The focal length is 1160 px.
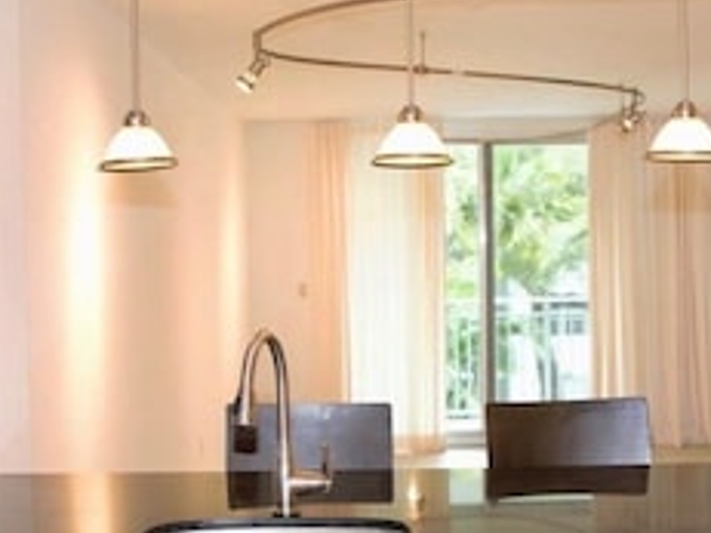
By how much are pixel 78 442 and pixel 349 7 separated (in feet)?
6.51

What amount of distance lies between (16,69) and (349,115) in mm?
5426

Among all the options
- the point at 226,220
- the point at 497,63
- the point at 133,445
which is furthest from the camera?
the point at 226,220

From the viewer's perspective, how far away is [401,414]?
854cm

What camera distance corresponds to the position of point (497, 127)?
342 inches

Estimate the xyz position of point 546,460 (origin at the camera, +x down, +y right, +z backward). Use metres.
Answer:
(0.48, 0.47, -2.84)

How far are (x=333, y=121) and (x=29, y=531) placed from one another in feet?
21.7

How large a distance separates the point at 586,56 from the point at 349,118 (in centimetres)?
280

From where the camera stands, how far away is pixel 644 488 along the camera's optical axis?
2.48m

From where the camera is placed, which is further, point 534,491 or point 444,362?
point 444,362

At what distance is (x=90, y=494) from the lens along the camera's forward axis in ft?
8.31

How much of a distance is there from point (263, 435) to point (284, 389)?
664 millimetres

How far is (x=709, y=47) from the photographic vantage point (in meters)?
5.92

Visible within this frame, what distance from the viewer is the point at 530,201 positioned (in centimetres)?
888

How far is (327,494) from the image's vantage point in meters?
2.50

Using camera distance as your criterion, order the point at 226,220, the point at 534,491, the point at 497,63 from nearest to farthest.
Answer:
the point at 534,491 → the point at 497,63 → the point at 226,220

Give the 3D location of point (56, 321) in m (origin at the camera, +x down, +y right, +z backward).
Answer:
(0.19, -0.99, -3.85)

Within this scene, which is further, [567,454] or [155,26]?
[155,26]

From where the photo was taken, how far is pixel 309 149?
28.2 ft

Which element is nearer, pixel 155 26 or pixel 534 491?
pixel 534 491

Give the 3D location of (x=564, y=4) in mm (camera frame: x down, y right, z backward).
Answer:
(-1101, 885, -4917)

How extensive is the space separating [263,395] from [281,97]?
79.0 inches

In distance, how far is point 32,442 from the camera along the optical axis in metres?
3.39
